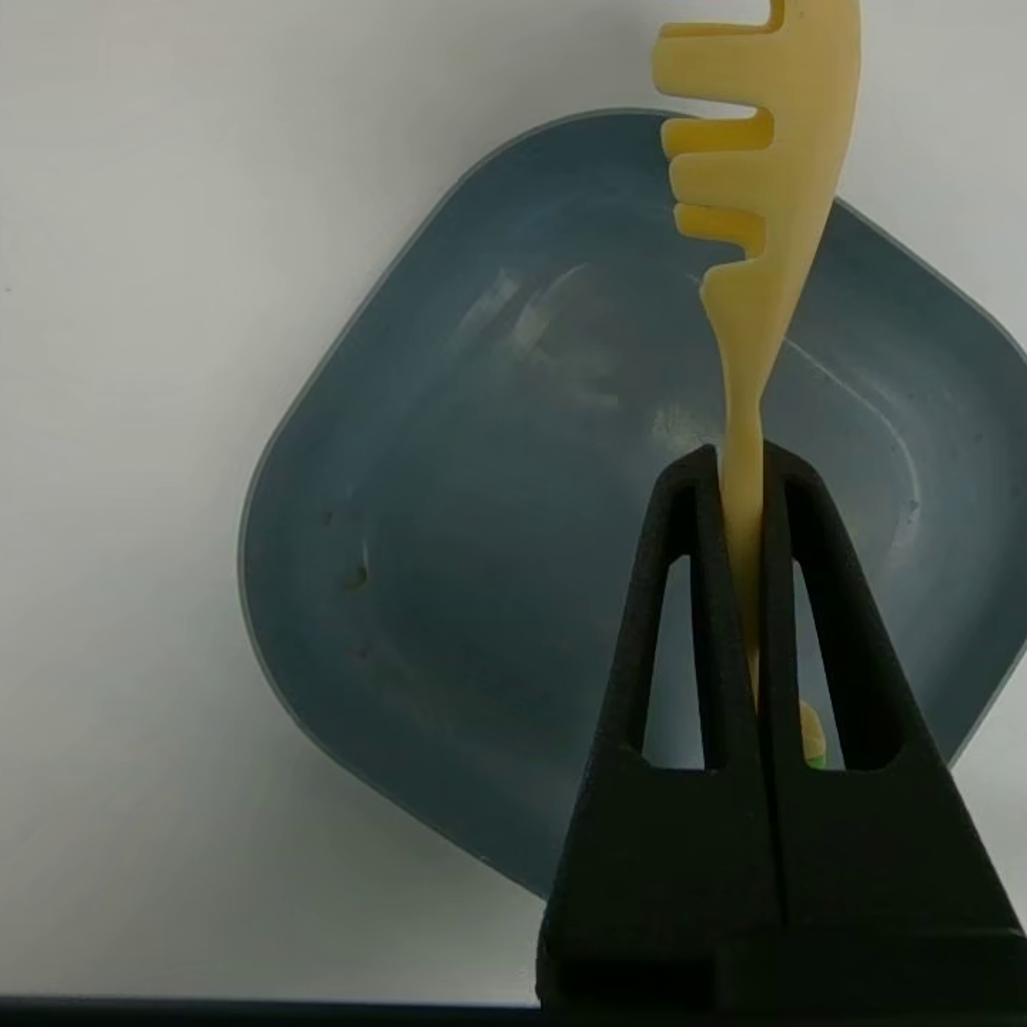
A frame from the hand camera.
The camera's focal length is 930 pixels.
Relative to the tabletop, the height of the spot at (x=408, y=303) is 1.7 centimeters.
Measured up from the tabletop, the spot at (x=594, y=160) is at 1.9 centimeters.
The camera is 19.0 centimeters above the tabletop.
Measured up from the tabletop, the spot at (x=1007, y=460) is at 1.6 centimeters.
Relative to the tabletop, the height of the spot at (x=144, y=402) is 0.0 centimeters.
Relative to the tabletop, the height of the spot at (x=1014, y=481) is 1.6 centimeters.
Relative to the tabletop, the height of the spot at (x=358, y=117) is 0.0 centimeters.
